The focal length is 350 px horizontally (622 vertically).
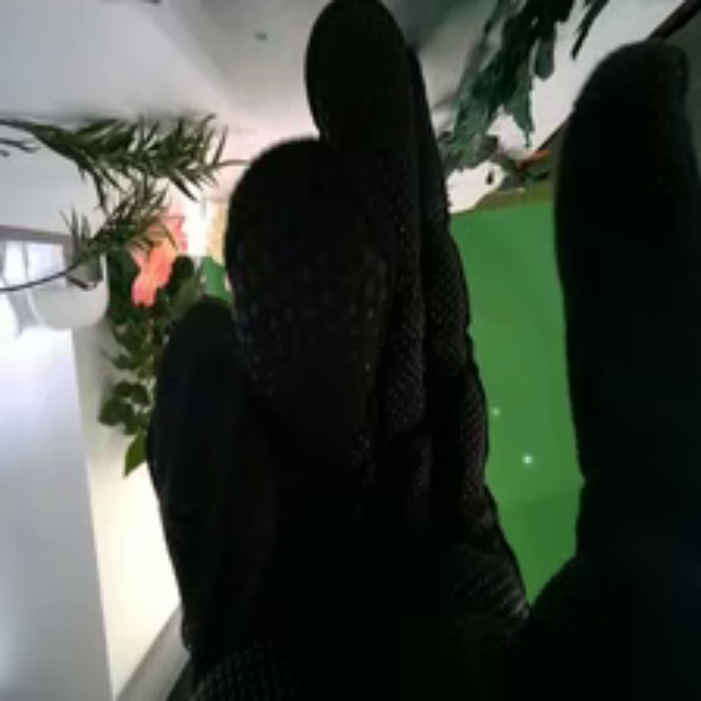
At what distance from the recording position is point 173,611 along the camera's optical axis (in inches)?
123.22

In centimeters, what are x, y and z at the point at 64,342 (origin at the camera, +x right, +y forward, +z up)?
(-195.8, 236.6, 2.0)

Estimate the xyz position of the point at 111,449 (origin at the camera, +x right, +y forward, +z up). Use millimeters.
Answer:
(-1781, 2572, -418)

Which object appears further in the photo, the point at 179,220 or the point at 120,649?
the point at 120,649

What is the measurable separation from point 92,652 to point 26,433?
3.198 ft

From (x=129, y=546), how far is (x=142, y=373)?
0.77 metres

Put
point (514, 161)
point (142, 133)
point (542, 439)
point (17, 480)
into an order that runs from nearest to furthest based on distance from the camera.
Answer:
point (142, 133) < point (514, 161) < point (542, 439) < point (17, 480)

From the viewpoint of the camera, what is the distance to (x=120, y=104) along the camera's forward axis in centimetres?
10.5

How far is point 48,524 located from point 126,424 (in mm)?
595

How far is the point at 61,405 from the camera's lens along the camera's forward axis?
7.859 feet

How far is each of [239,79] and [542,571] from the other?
1566 millimetres

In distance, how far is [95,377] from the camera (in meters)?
2.47

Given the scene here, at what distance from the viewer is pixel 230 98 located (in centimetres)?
11.5

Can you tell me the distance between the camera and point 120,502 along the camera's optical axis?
8.675 feet

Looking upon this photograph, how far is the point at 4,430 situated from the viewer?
7.884 ft

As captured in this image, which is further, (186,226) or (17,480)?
(17,480)

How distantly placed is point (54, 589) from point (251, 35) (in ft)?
10.91

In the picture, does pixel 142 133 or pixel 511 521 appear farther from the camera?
pixel 511 521

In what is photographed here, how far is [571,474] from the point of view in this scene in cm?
134.1

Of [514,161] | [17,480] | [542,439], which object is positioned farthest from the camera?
[17,480]

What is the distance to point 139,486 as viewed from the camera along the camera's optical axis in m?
2.81

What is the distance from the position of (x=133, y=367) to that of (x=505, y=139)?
9.810 feet

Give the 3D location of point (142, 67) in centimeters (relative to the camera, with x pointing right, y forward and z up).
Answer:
(-5.6, 9.3, 4.2)
